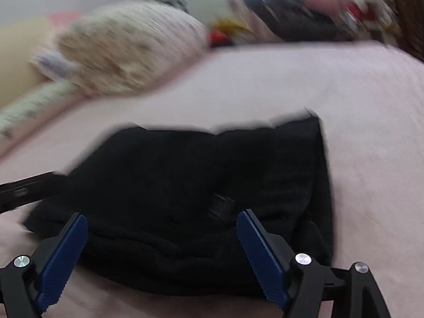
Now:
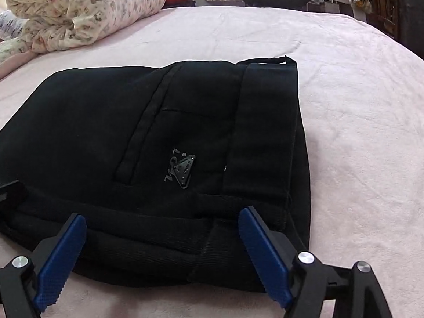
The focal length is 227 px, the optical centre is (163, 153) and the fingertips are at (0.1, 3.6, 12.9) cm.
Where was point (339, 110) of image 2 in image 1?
[367, 155]
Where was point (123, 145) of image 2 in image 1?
[178, 192]
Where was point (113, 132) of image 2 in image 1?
[169, 182]
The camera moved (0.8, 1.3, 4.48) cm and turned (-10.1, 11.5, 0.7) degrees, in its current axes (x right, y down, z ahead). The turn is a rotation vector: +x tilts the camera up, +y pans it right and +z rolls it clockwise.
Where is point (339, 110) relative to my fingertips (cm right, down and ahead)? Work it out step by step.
In image 1: (367, 155)
Lens distortion: too large to triangulate
Depth by eye: about 21.9 cm
Right of the camera: about 22.3 cm
Down from the camera: about -5.4 cm
Offset = (right, down, depth) - fingertips = (22.3, -5.4, 21.9) - (0.1, 3.6, 12.9) = (22.2, -9.0, 9.0) cm
Would the fingertips close on that exact spot? no
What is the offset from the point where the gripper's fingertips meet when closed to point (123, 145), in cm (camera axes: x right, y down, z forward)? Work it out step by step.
In image 1: (178, 192)
Lens distortion: small
With the camera's turn undone = (178, 192) rotated by (10.1, -11.5, -0.7) degrees = (132, 152)
Shift in x = 132 - 123 = 9 px, too small to triangulate
Depth by eye: about 16.7 cm
Right of the camera = (x - centre x) * depth / focal length = (123 - 163) * 16.7 / 227 = -2.9 cm
Down from the camera = (y - centre y) * depth / focal length = (145 - 153) * 16.7 / 227 = -0.6 cm
Offset = (right, down, depth) - fingertips = (-2.9, -0.6, 16.7) - (0.1, 3.6, 12.9) = (-3.0, -4.2, 3.8) cm
Would the fingertips close on that exact spot? no
